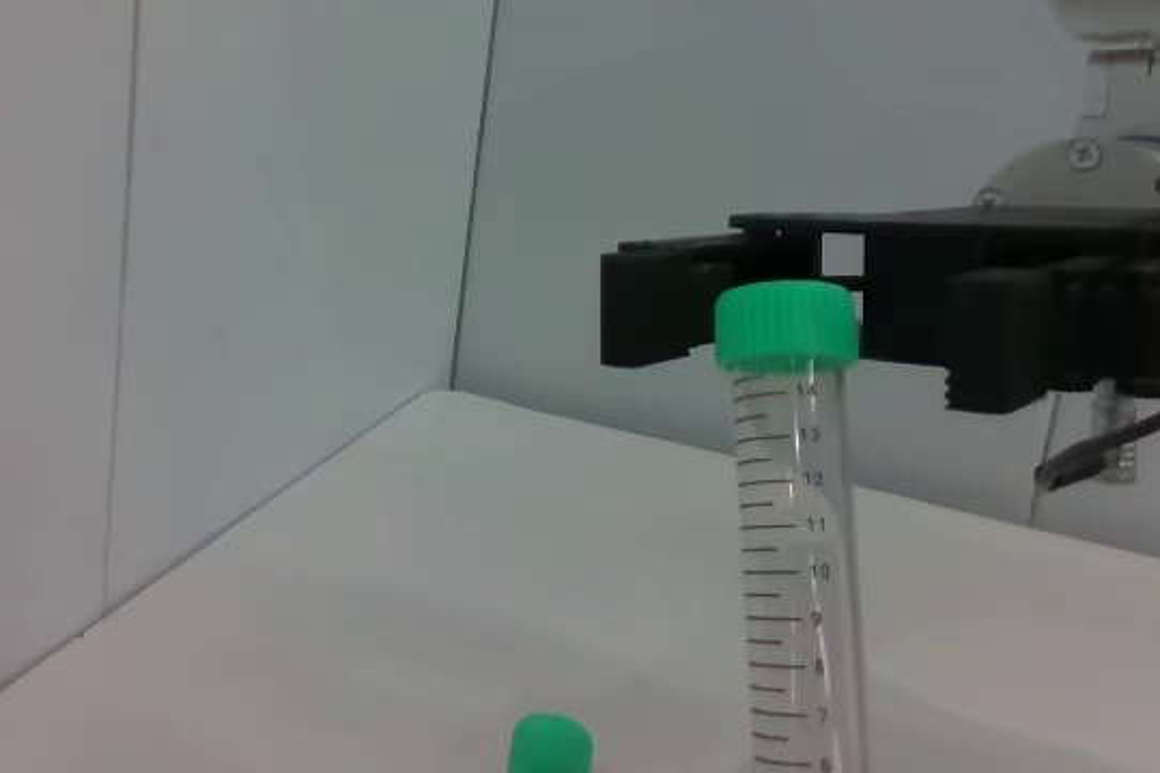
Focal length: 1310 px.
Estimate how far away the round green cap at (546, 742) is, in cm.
32.3
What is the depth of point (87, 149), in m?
0.50
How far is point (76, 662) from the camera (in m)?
0.53
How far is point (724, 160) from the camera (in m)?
0.85
